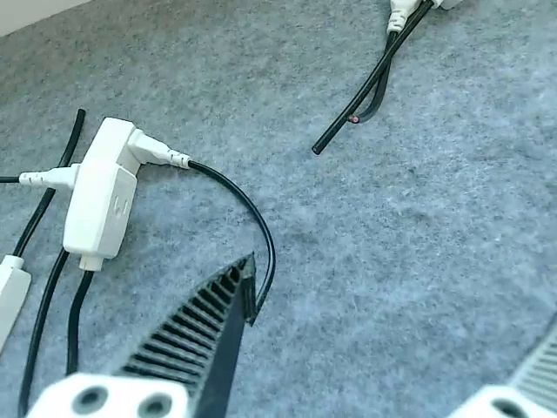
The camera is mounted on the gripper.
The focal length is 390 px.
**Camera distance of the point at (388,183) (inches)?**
8.0

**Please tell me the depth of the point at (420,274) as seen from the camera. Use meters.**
0.178

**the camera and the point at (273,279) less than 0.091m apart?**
No.

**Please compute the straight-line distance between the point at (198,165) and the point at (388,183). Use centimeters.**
11.2

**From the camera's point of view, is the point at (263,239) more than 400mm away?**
No.

